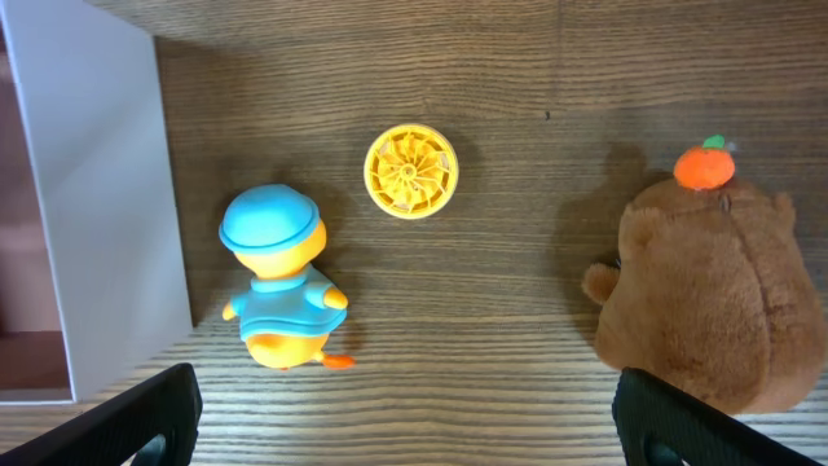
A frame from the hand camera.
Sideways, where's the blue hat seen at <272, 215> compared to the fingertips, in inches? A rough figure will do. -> It's 3 inches left.
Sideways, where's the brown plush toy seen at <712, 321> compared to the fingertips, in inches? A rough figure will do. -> It's 5 inches right.
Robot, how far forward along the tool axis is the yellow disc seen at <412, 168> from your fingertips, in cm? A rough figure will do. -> Looks like 15 centimetres.
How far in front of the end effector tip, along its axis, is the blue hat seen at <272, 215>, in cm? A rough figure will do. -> Approximately 13 centimetres.
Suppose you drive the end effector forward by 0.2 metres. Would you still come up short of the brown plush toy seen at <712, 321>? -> no
